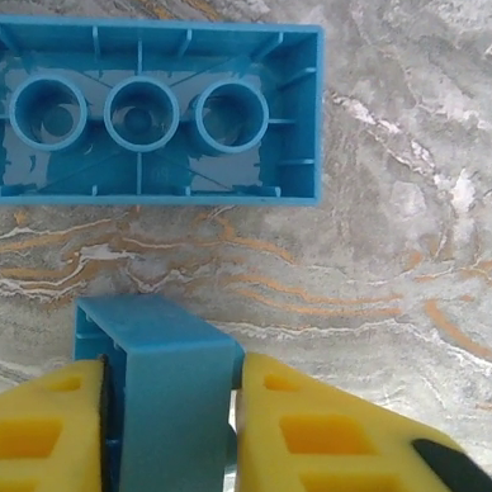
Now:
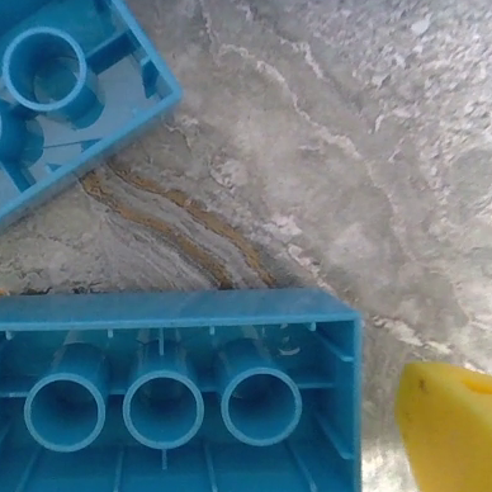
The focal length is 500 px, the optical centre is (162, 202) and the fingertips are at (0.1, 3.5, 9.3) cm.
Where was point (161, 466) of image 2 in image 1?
[136, 167]
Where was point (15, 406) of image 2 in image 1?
out of view
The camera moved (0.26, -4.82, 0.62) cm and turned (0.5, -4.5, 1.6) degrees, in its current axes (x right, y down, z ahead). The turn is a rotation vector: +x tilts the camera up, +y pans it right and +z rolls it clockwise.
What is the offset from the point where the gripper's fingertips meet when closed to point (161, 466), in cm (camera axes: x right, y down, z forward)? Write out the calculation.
In image 1: (136, 167)
Lens distortion: small
Corrected for the turn = (136, 167) rotated by (-0.5, 4.5, -1.6) degrees = (174, 172)
Disparity in y = 172 - 466 = -294 px
Pixels from centre = 172 - 202 = -30 px
Depth = (focal length * move down - pixels from centre * move ahead) / disparity = (500 * (-4.82) - (-30) * 0.62) / (-294) = (-2410 - (-18.6)) / (-294) = -2391.4 / (-294) = 8.1 cm
Right of the camera = (x - centre x) * depth / focal length = (161 - 162) * 8.1 / 500 = 0.0 cm
Down from the camera = (y - centre y) * depth / focal length = (466 - 202) * 8.1 / 500 = 4.3 cm
Offset = (right, down, depth) - fingertips = (0.0, 4.3, 8.1) - (0.1, 3.5, 9.3) = (-0.1, 0.8, -1.2) cm
Between the fingers? yes
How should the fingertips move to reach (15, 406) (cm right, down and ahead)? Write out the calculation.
In image 1: out of view, so can't triangulate
Depth ~ 9.3 cm
Right of the camera = (x - centre x) * depth / focal length = (15 - 162) * 9.3 / 500 = -2.7 cm
Down from the camera = (y - centre y) * depth / focal length = (406 - 202) * 9.3 / 500 = 3.8 cm
Offset = (right, down, depth) - fingertips = (-2.7, 3.8, 9.3) - (0.1, 3.5, 9.3) = (-2.8, 0.3, 0.0) cm
Between the fingers? maybe
